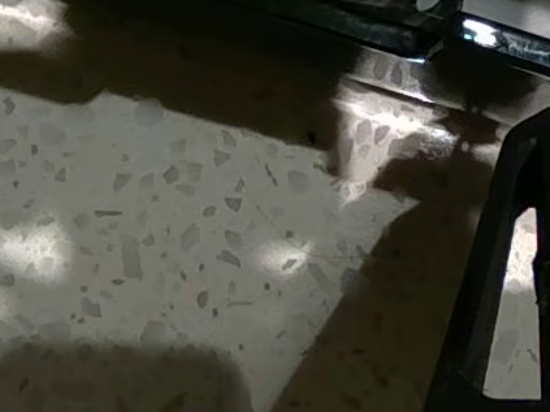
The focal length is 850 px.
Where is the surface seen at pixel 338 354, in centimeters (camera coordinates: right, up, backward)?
(1.2, -2.7, -15.8)

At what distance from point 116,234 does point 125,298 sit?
0.037 ft

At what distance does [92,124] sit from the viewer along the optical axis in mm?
161

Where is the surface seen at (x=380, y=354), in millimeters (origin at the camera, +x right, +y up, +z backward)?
(20, -28, -158)

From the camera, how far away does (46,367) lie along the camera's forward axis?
0.519 feet

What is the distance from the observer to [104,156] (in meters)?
0.160

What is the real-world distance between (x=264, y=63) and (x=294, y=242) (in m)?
0.033

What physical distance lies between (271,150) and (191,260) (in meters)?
0.024

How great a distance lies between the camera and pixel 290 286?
0.159 metres

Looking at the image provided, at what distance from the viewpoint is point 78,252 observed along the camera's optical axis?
15.9 centimetres

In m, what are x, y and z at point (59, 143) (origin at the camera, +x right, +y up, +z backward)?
(-0.036, 0.011, -0.160)

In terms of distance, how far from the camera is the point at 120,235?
0.523 ft

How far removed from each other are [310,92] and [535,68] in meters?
0.053

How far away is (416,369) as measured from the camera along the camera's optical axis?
0.159m

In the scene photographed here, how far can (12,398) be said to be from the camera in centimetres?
15.8

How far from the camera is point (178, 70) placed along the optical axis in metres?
0.161
